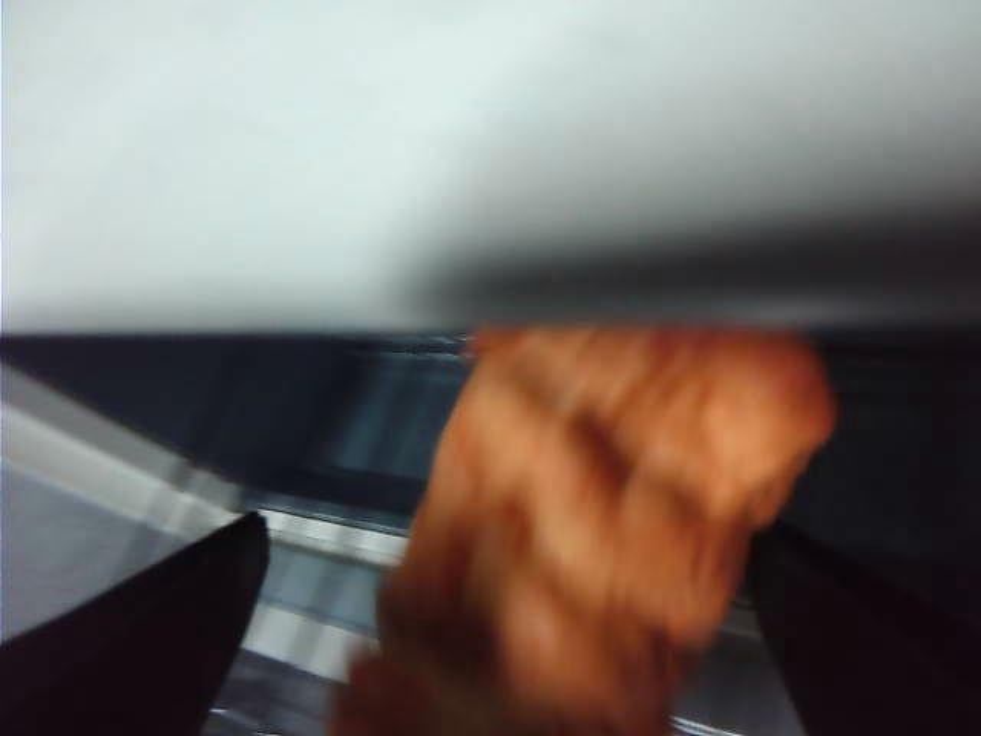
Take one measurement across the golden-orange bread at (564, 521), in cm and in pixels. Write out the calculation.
True span ≈ 5.7 cm
Opposite edges: (432, 473), (738, 584)
Span in the image = √((738 - 432)² + (584 - 473)²) = 326 px
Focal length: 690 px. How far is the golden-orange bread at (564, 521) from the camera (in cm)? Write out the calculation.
Distance = focal length · true span / span in the image = 690 · 5.7 / 326 = 12.1 cm
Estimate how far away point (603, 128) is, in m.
0.07
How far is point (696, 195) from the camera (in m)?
0.08
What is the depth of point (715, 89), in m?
0.07
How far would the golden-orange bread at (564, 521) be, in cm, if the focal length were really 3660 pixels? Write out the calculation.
Distance = focal length · true span / span in the image = 3660 · 5.7 / 326 = 64.0 cm
